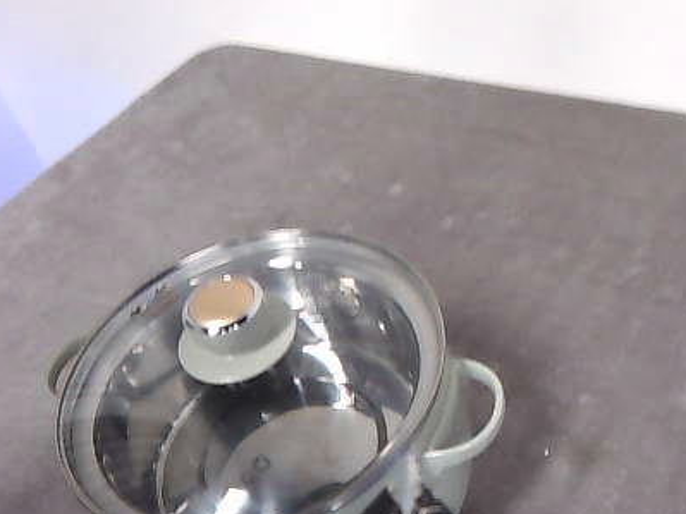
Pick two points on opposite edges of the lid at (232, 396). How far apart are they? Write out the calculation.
True span ≈ 23.6 cm
Opposite edges: (73, 476), (433, 297)
Span in pixels = √((433 - 73)² + (476 - 297)²) = 402 px
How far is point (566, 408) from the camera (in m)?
0.58
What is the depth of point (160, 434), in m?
0.54
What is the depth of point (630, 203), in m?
0.71
